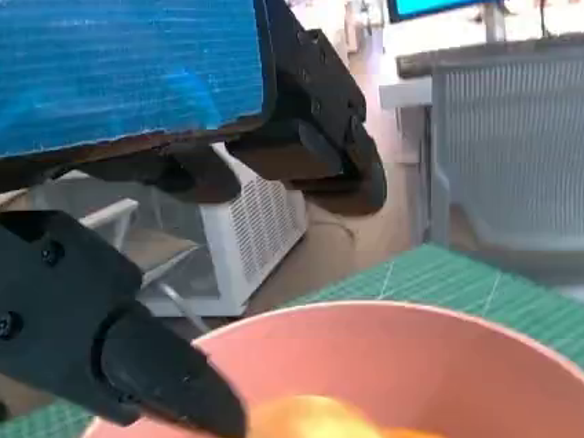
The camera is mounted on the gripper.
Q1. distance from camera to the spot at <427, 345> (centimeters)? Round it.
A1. ~25 centimeters

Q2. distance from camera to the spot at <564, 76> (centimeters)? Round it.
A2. ~92 centimeters

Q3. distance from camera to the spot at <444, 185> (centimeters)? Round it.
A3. ~104 centimeters

